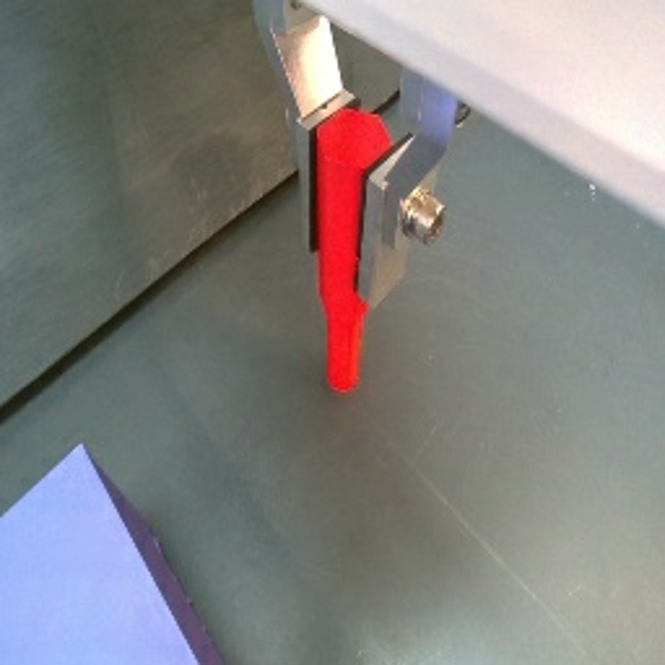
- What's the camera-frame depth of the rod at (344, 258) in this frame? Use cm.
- 14.6 centimetres.
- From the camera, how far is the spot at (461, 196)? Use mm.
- 260 millimetres.
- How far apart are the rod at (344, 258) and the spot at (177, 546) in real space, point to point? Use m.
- 0.109 metres.
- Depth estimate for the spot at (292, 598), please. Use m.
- 0.155 metres.
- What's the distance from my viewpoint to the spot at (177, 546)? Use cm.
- 16.3 centimetres.
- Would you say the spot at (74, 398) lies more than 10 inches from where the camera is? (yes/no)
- No.
